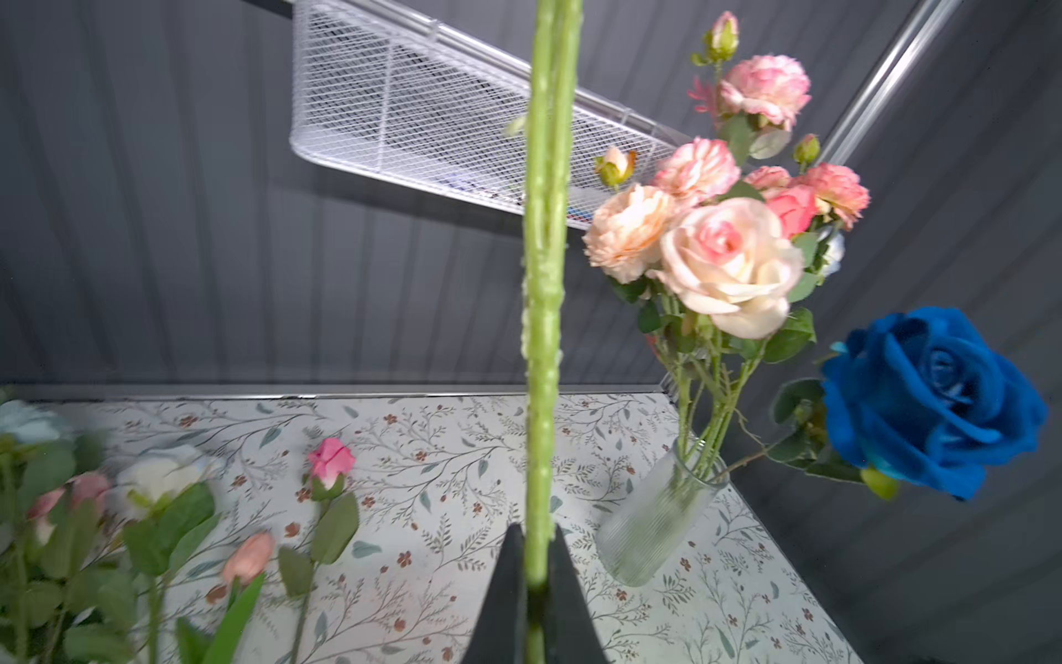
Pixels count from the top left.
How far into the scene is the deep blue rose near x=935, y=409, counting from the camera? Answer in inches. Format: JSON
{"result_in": 5.2}

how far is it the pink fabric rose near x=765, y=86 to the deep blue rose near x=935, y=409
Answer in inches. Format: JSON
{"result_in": 10.4}

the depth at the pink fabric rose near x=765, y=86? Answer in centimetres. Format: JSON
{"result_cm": 29.3}

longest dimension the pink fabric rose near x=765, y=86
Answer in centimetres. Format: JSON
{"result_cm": 6.9}

